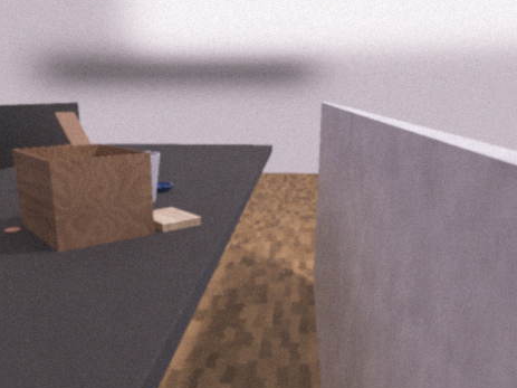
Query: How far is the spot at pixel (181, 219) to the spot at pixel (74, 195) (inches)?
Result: 6.7 in
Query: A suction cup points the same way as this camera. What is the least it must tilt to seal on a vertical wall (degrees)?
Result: 11°
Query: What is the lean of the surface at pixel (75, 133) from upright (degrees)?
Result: 41°
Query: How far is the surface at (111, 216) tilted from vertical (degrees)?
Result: 0°
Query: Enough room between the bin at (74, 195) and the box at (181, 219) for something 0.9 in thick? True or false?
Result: false
